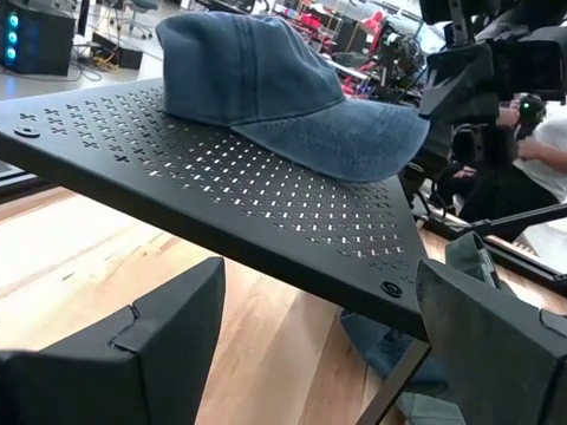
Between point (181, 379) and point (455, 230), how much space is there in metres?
0.759

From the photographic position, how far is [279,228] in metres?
0.181

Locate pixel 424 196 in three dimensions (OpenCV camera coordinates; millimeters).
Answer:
(287, -32, 775)

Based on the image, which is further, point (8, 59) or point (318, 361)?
point (8, 59)

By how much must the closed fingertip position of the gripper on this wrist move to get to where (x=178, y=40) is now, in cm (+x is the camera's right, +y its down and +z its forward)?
(-7.9, -13.2, 14.0)

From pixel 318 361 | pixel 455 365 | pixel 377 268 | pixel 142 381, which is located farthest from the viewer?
pixel 318 361

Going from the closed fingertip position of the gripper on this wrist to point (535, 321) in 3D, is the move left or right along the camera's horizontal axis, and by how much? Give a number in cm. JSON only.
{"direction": "right", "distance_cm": 3.5}

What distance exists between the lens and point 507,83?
1.159 ft

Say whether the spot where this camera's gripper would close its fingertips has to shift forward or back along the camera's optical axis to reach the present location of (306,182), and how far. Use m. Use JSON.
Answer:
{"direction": "forward", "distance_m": 0.137}

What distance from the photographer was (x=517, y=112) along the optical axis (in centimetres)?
38.1

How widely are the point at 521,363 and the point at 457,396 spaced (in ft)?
0.084

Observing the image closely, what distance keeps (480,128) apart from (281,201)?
27.7 cm

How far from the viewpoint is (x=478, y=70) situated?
33.4 cm

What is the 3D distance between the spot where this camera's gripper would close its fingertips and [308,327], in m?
0.277

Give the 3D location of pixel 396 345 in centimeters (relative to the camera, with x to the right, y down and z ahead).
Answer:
(10.3, 12.1, 34.5)

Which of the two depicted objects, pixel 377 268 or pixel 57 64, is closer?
pixel 377 268

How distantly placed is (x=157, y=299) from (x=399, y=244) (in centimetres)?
16.4

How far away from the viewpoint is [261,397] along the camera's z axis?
28.3 cm

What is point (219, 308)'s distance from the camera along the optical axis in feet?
0.326

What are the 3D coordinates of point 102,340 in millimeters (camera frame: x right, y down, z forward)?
(-29, 21, 61)

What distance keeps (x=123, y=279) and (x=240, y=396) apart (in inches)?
5.69

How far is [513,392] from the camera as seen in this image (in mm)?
67

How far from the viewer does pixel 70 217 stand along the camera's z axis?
0.380m

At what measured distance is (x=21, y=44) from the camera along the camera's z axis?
10.027ft

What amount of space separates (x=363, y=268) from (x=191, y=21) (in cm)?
19.7

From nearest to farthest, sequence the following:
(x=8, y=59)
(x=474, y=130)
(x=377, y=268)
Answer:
(x=377, y=268), (x=474, y=130), (x=8, y=59)

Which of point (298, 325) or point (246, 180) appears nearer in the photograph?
point (246, 180)
